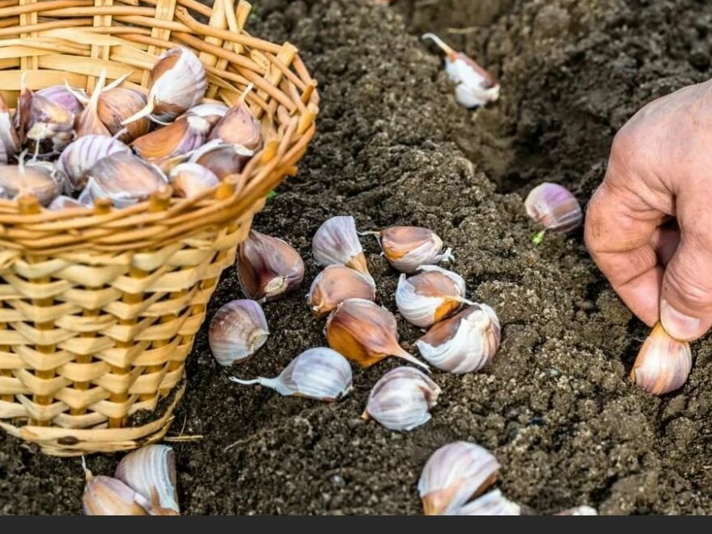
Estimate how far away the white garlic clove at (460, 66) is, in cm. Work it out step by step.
Endpoints: (421, 36), (495, 101)
Physical size ≈ 4.6 cm
Size in the image = √((495 − 421)² + (101 − 36)²) = 98 px
Focal length ≈ 2230 px
Depth = focal length × physical size ÷ size in the image = 2230 × 4.6 ÷ 98 = 104.7 cm
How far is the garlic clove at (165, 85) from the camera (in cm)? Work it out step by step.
Endpoints: (191, 49), (156, 123)
Physical size ≈ 3.1 cm
Size in the image = √((191 − 156)² + (123 − 49)²) = 82 px
Depth = focal length × physical size ÷ size in the image = 2230 × 3.1 ÷ 82 = 84.3 cm
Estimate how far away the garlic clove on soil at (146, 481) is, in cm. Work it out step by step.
Endpoints: (150, 444), (150, 514)
Physical size ≈ 2.6 cm
Size in the image = 514 − 444 = 70 px
Depth = focal length × physical size ÷ size in the image = 2230 × 2.6 ÷ 70 = 82.8 cm
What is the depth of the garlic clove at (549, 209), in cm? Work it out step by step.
Endpoints: (529, 217), (576, 198)
Physical size ≈ 2.2 cm
Size in the image = √((576 − 529)² + (217 − 198)²) = 51 px
Depth = focal length × physical size ÷ size in the image = 2230 × 2.2 ÷ 51 = 96.2 cm
